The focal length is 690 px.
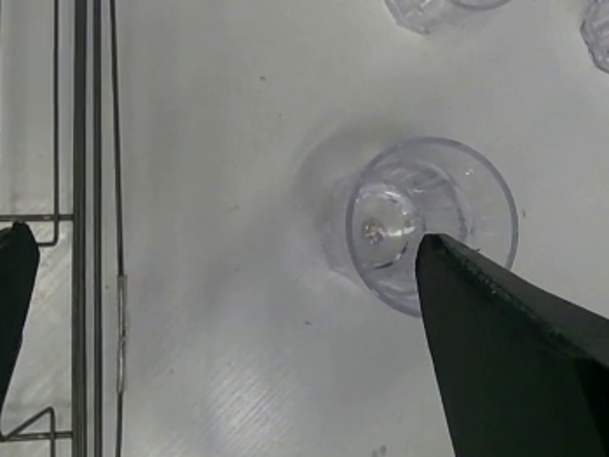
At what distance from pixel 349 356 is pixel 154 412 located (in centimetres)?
11.4

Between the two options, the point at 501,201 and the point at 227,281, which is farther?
the point at 501,201

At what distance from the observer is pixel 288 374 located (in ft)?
1.29

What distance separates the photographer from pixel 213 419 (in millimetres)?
384

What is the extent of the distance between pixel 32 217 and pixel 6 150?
0.04 metres

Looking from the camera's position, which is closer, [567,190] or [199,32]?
[199,32]

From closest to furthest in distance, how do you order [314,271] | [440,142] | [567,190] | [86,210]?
[440,142] < [86,210] < [314,271] < [567,190]

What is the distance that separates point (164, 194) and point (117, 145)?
3.8cm

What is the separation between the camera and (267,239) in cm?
39.3

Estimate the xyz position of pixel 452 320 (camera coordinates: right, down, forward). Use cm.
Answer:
(2.7, 1.7, 13.1)

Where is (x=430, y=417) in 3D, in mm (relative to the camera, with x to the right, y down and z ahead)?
(72, 109, 413)

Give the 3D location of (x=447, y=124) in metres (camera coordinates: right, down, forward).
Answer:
(0.087, -0.064, 0.422)

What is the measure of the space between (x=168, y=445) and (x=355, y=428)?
4.14 inches

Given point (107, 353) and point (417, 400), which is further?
point (417, 400)

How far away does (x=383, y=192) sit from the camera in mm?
406

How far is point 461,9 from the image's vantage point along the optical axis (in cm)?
36.9

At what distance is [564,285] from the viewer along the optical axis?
43.4 cm

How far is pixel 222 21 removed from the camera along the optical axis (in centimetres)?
38.9

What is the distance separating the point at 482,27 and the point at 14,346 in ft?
1.20

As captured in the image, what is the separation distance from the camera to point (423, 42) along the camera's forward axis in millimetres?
417

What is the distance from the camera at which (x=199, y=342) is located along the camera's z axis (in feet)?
1.26

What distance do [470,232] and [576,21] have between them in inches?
6.21

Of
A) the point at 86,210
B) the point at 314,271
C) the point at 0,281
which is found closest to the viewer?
the point at 0,281
